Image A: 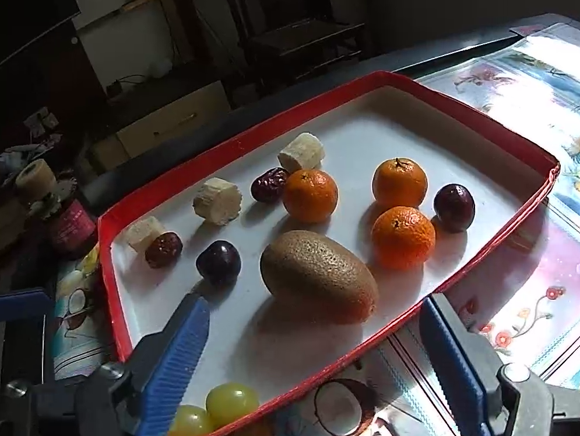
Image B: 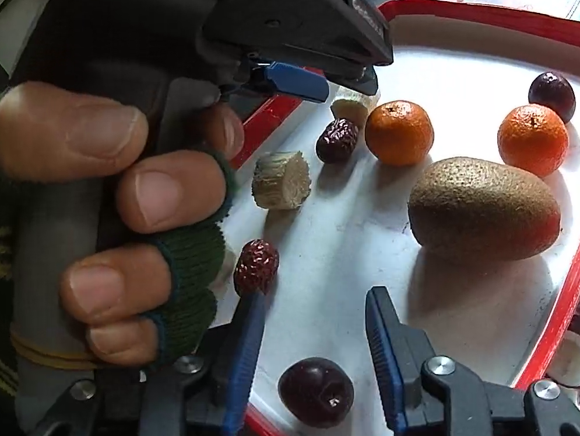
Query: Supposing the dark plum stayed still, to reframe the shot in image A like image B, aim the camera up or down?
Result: up
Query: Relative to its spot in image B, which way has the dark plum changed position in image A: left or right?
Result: right
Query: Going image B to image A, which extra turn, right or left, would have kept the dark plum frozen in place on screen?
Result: right
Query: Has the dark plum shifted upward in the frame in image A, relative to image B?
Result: yes
